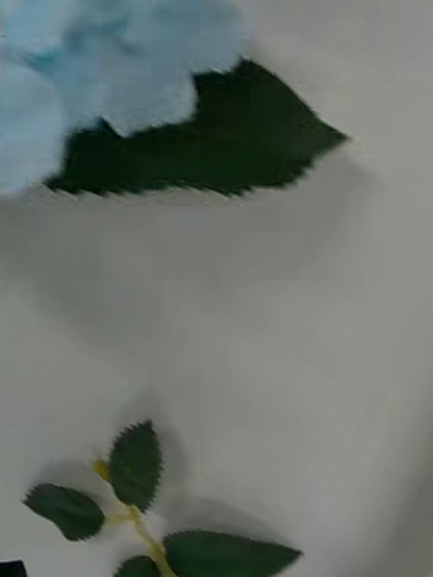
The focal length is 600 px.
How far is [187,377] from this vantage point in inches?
9.63

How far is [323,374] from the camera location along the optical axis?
0.732ft

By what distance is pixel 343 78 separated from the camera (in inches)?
7.83

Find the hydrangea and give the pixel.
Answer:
(52,20)

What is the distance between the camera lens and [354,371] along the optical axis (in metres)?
0.219

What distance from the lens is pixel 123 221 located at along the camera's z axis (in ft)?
0.789

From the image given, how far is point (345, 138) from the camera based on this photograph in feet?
0.665

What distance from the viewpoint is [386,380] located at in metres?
0.215

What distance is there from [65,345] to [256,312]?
0.289 ft

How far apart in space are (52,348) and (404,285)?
15.1 cm

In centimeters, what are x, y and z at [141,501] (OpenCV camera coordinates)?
(-3.2, 9.1, 26.0)

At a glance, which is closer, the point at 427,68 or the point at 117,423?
the point at 427,68

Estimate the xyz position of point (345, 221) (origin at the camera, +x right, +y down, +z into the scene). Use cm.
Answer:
(4.5, -2.4, 20.8)

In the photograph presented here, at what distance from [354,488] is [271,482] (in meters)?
0.033

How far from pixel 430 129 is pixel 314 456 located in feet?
0.421

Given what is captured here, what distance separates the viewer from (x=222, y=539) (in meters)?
0.251

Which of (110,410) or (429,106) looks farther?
(110,410)
